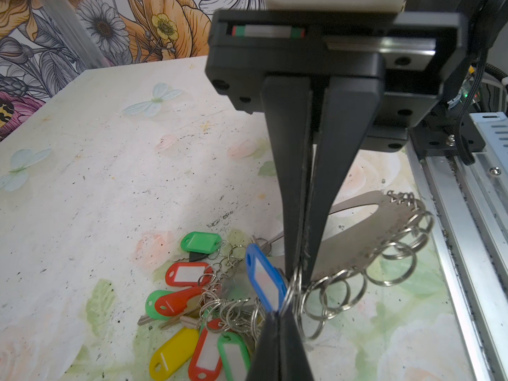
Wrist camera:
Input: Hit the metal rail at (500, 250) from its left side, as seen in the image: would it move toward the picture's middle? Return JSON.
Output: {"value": "no"}
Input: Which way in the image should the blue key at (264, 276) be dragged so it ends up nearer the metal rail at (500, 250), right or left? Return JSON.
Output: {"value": "right"}
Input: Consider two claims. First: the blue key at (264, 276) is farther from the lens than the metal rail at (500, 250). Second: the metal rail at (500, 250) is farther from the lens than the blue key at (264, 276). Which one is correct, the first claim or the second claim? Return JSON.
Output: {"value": "the second claim"}
